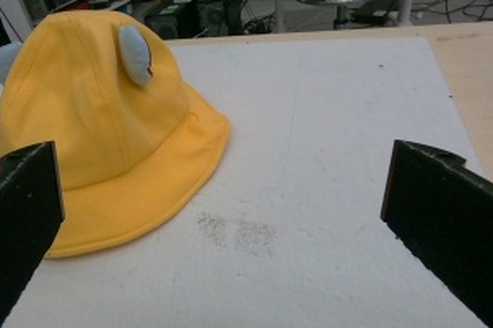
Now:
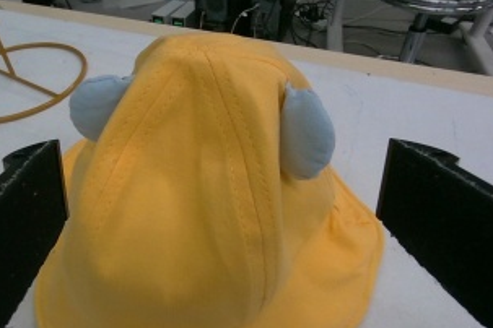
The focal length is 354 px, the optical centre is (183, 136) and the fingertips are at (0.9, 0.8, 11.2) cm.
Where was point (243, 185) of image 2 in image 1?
[91, 80]
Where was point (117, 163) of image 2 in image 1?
[21, 87]
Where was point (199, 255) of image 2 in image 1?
[74, 128]
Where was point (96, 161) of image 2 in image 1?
[7, 88]
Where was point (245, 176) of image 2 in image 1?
[92, 75]
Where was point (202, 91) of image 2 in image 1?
[67, 37]
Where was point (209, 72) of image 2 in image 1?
[69, 25]
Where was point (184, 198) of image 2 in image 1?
[65, 101]
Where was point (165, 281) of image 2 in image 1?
[55, 146]
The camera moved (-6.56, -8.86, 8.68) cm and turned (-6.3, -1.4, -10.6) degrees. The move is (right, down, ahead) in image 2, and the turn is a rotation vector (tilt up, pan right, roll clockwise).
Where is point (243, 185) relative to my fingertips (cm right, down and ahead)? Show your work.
Same point in image 1: (91, 80)
Lens distortion: small
Corrected for the turn = (91, 80) rotated by (6.3, 1.4, 10.6) degrees = (114, 24)
Shift in y = 24 − 185 = -161 px
Pixels from centre = 24 − 136 = -112 px
Depth = (focal length × move down − pixels from centre × move ahead) ÷ shift = (354 × (-8.86) − (-112) × 8.68) ÷ (-161) = (-3136.44 − (-972.16)) ÷ (-161) = -2164.28 ÷ (-161) = 13.4 cm
Right of the camera = (x − centre x) × depth ÷ focal length = (243 − 183) × 13.4 ÷ 354 = 2.3 cm
Down from the camera = (y − centre y) × depth ÷ focal length = (185 − 136) × 13.4 ÷ 354 = 1.9 cm
Offset = (right, down, depth) − fingertips = (2.3, 1.9, 13.4) − (0.9, 0.8, 11.2) = (1.4, 1.1, 2.2) cm
Would the fingertips close on that exact spot? no
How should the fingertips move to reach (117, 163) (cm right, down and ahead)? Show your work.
Same point in image 1: (21, 87)
Lens distortion: small
Corrected for the turn = (21, 87) rotated by (6.3, 1.4, 10.6) degrees = (43, 19)
Shift in y = 19 − 163 = -144 px
Pixels from centre = 19 − 136 = -117 px
Depth = (focal length × move down − pixels from centre × move ahead) ÷ shift = (354 × (-8.86) − (-117) × 8.68) ÷ (-144) = (-3136.44 − (-1015.56)) ÷ (-144) = -2120.88 ÷ (-144) = 14.7 cm
Right of the camera = (x − centre x) × depth ÷ focal length = (117 − 183) × 14.7 ÷ 354 = -2.7 cm
Down from the camera = (y − centre y) × depth ÷ focal length = (163 − 136) × 14.7 ÷ 354 = 1.1 cm
Offset = (right, down, depth) − fingertips = (-2.7, 1.1, 14.7) − (0.9, 0.8, 11.2) = (-3.6, 0.3, 3.5) cm
Would the fingertips close on that exact spot? no
